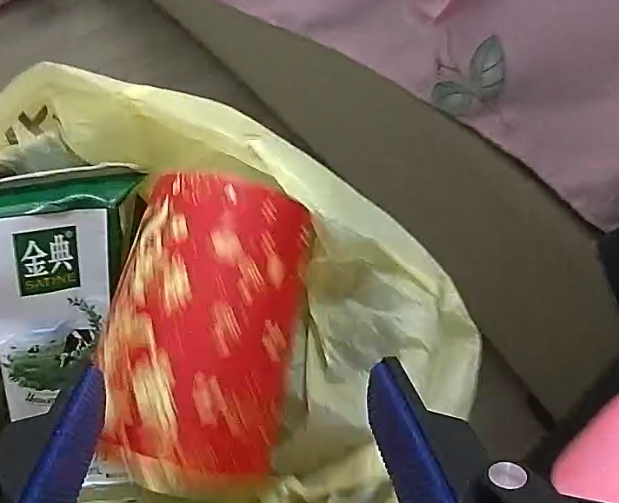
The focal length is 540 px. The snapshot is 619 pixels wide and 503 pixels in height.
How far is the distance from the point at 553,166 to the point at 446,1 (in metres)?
0.164

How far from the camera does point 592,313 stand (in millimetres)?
456

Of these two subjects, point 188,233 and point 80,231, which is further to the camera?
point 80,231

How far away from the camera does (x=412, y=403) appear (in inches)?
4.00

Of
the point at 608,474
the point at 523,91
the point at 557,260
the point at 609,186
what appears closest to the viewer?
the point at 608,474

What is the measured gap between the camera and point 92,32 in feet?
4.086

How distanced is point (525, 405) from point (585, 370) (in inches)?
6.71

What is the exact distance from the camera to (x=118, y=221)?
205mm

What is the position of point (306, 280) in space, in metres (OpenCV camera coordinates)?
(-0.001, 0.009, 0.173)

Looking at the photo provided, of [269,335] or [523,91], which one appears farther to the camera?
[523,91]

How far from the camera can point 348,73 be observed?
647 millimetres

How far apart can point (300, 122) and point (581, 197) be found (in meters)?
0.527

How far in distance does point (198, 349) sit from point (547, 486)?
0.093m

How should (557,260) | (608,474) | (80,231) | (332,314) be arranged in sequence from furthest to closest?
(557,260)
(80,231)
(332,314)
(608,474)

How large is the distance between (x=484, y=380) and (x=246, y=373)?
602 millimetres

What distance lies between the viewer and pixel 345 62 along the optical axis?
0.639 metres

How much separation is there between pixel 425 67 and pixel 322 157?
1.132 feet

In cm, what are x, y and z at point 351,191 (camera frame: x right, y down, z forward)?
(1.5, -2.1, 18.8)

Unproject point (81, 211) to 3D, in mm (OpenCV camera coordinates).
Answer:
(-89, -16, 197)

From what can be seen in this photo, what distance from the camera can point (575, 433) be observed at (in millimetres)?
144

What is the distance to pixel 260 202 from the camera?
157mm

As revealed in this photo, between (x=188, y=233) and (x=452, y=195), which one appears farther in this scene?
(x=452, y=195)

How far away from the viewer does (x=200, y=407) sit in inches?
5.21
